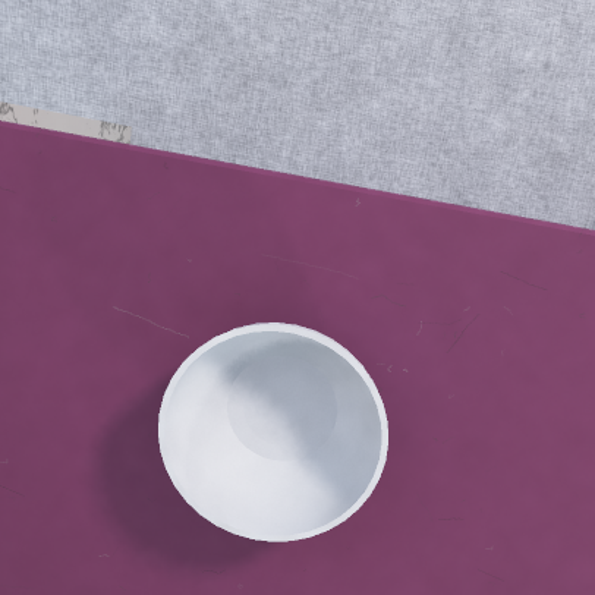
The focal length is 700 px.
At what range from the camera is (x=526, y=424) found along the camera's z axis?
1.152 feet

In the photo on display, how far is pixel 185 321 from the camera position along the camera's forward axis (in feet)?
1.173

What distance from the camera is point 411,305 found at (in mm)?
346

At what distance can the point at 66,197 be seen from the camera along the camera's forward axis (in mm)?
352

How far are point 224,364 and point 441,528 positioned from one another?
145 mm

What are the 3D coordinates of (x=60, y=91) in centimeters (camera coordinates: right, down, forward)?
(-35.1, -30.5, 109.4)

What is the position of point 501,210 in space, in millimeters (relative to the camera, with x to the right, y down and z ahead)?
(311, -132, 1065)

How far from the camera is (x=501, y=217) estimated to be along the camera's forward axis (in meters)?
0.335

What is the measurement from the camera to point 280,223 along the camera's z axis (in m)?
0.345

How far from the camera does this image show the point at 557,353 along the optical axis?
0.343 metres

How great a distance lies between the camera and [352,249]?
13.53 inches
